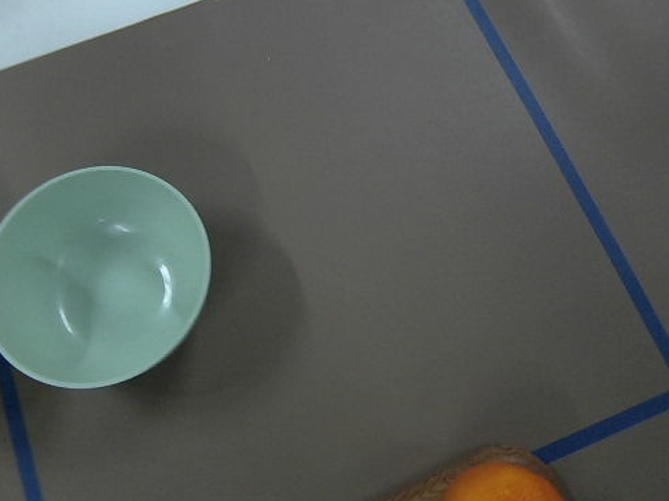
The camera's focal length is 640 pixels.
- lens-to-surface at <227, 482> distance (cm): 39.1
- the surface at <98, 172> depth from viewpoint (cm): 39.3
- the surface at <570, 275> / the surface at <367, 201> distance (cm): 14.5
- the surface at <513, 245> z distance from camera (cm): 43.5
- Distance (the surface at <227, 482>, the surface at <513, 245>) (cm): 24.1
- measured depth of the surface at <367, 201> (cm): 44.6
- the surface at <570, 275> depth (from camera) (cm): 42.8
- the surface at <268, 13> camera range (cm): 49.5
